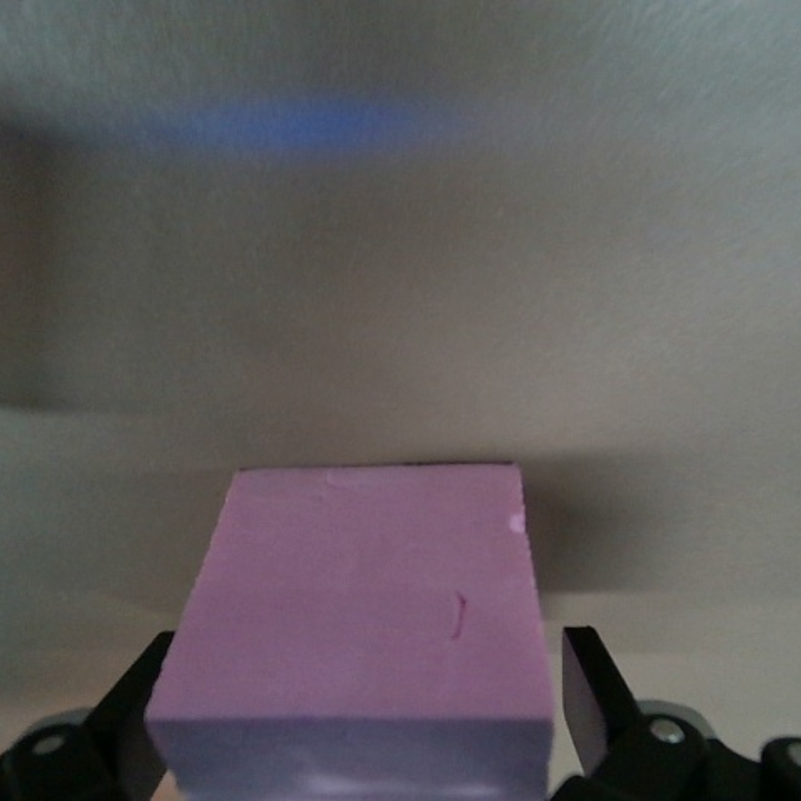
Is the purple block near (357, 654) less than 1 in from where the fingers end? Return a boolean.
False

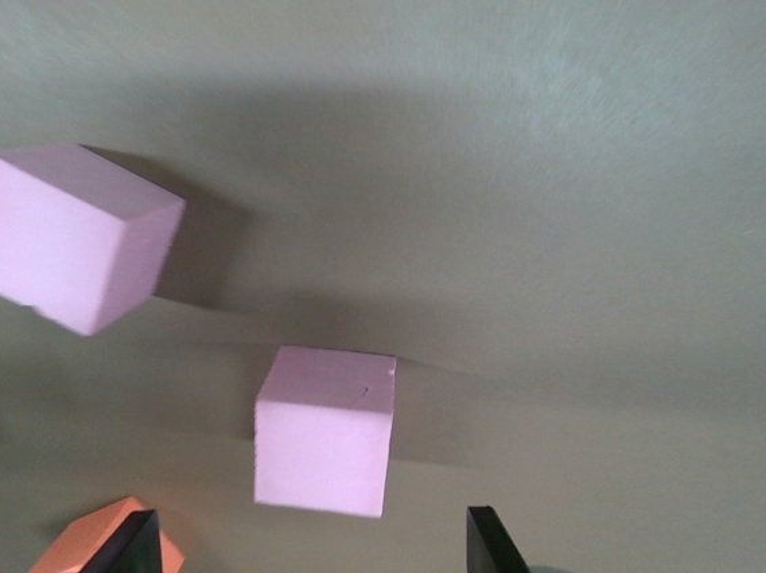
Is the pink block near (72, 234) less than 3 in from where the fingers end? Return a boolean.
False

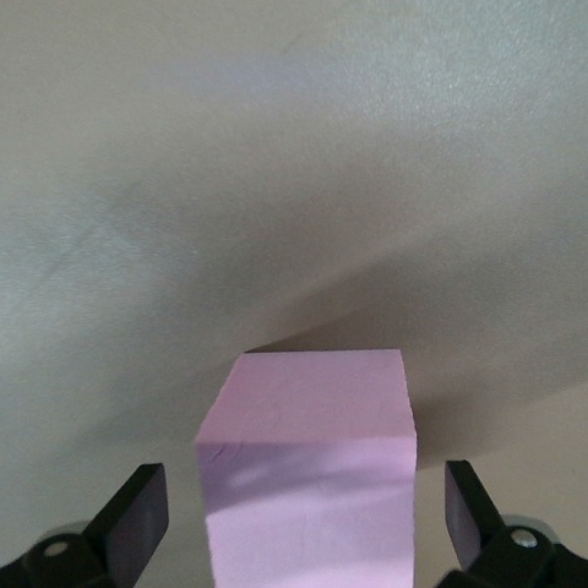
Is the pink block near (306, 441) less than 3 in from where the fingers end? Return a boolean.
True

